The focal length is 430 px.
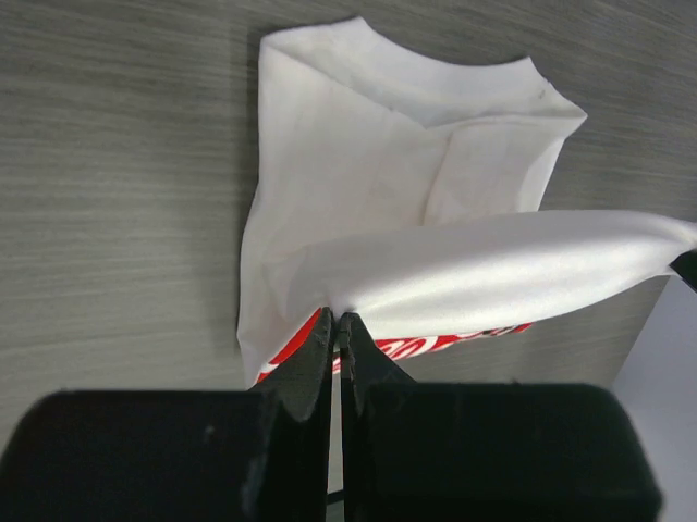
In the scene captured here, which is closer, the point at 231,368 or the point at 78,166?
the point at 78,166

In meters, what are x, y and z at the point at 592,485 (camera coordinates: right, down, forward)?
(0.017, 0.016, 0.030)

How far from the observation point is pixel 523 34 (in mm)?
318

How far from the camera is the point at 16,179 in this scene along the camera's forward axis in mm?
220

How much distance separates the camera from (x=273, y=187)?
0.931ft

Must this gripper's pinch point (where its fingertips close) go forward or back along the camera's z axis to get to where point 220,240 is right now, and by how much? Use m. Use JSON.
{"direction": "forward", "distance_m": 0.135}

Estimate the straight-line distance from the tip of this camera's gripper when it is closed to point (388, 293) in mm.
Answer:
20

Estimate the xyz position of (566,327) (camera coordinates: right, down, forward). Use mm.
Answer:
(273, 81, 533)

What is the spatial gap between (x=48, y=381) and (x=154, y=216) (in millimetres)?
130

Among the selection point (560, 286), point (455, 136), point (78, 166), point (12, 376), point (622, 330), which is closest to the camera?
point (560, 286)

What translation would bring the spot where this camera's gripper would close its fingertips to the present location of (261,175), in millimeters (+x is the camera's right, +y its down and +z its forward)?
(-53, -75, 128)

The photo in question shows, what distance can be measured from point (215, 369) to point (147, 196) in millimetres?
144

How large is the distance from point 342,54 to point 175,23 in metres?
0.096

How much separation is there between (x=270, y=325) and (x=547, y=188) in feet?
0.939

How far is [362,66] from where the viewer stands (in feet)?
0.892

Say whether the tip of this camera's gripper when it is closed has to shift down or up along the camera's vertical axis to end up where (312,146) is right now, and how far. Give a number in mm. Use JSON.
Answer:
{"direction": "up", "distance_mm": 96}

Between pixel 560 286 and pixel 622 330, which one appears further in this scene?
pixel 622 330

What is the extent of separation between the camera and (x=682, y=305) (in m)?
0.629

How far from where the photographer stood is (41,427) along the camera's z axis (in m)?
0.032

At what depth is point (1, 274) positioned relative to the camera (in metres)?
0.236

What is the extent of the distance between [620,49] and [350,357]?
41.4 centimetres

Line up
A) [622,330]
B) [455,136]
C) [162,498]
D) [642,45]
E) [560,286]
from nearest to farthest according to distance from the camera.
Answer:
[162,498], [560,286], [455,136], [642,45], [622,330]

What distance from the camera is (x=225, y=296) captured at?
304 millimetres

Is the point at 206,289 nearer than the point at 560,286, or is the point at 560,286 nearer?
the point at 560,286

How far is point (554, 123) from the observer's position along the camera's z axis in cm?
36.9

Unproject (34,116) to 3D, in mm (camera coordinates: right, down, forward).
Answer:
(-159, -74, 213)

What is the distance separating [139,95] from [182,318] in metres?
0.146
